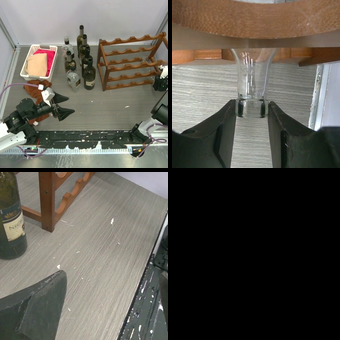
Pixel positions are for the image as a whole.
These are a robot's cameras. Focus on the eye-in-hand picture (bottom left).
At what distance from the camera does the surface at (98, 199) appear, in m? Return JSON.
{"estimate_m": 0.611}
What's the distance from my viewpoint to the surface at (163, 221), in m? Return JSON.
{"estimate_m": 0.599}
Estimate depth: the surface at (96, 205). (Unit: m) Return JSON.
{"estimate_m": 0.588}
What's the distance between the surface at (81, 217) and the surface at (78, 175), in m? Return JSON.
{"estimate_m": 0.230}
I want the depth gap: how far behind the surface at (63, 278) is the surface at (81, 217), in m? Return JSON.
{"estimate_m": 0.396}
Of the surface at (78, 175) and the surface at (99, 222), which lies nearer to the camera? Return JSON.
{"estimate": "surface at (99, 222)"}
